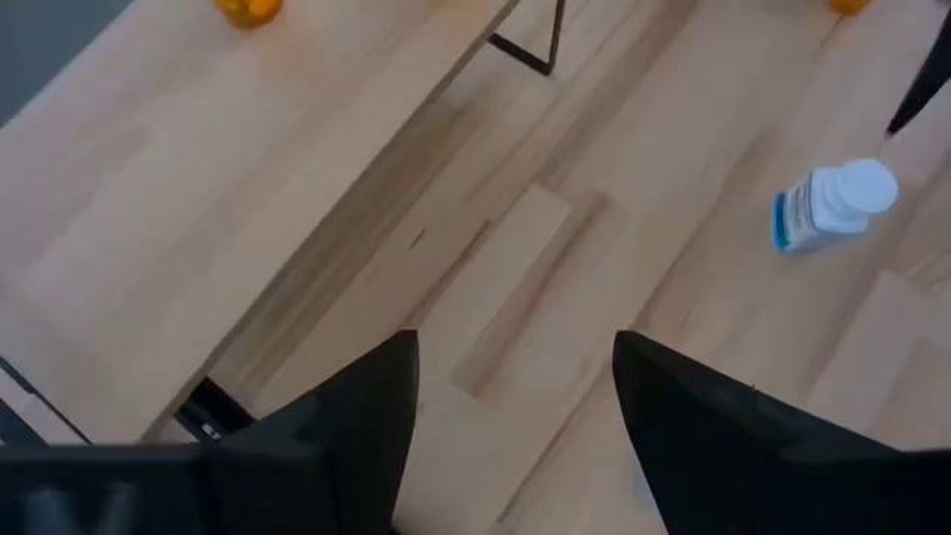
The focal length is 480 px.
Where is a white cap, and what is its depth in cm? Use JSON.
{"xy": [864, 185], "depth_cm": 31.6}
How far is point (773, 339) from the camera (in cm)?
37.7
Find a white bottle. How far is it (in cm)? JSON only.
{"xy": [823, 210], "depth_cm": 33.3}
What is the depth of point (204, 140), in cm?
27.6
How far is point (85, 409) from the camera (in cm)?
24.4
